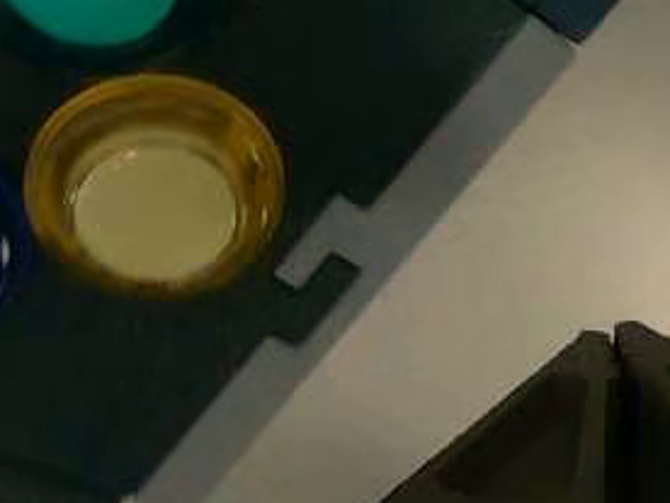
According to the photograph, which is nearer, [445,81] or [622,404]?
[622,404]

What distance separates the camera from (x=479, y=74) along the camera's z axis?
0.477 ft

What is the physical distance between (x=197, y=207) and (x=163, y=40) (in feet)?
0.073

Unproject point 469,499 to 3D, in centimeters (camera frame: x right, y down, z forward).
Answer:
(1.1, 2.1, 8.8)

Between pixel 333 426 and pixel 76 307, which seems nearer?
pixel 76 307

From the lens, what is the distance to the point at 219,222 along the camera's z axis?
0.143m

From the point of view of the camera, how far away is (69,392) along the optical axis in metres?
0.164

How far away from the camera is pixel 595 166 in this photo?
0.841 ft

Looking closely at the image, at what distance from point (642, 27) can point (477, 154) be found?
0.108 metres

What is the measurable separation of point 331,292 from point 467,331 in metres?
0.123

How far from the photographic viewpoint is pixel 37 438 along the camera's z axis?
167mm

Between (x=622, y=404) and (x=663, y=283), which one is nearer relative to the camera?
(x=622, y=404)

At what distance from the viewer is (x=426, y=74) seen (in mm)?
145

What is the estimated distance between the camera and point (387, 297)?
26.9cm

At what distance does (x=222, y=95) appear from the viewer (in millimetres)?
142

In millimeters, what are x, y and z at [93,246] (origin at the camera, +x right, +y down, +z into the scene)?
(-30, -1, 143)

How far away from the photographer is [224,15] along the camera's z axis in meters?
0.138

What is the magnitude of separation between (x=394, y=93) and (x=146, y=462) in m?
0.070

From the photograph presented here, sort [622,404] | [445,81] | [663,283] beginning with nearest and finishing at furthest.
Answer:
[622,404] → [445,81] → [663,283]

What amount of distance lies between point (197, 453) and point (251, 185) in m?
0.050

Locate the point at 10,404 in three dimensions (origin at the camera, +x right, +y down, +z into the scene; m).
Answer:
(-0.045, 0.022, 0.163)

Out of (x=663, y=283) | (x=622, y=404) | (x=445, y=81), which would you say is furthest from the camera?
(x=663, y=283)
